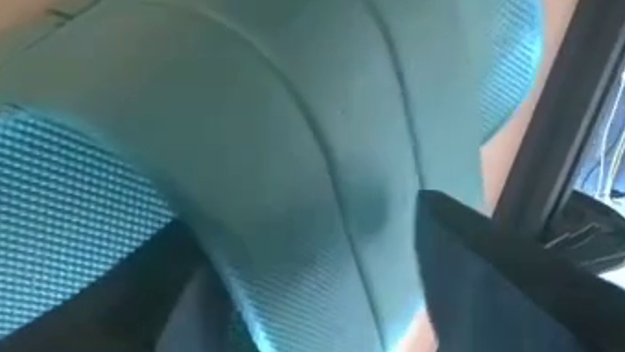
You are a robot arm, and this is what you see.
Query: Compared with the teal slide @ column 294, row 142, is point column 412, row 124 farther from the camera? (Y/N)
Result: Y
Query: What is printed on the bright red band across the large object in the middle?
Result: The band across the large object isn't bright red; it's a muted teal green.
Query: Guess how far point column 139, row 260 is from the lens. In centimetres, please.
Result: Around 7.2cm.
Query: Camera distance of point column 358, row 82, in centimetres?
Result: Close to 10.6cm.
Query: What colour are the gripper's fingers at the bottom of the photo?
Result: The gripper's fingers are black or dark grey.
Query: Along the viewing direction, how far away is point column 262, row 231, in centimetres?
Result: Roughly 9.4cm from the viewpoint.
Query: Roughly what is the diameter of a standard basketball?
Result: A standard men's basketball is about 24 centimetres across.
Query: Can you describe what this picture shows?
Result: It's a blurry close-up of a teal item with a smooth, curved, grooved band and finely textured areas, with dark gripper fingers at the bottom and a dark bar on the right.
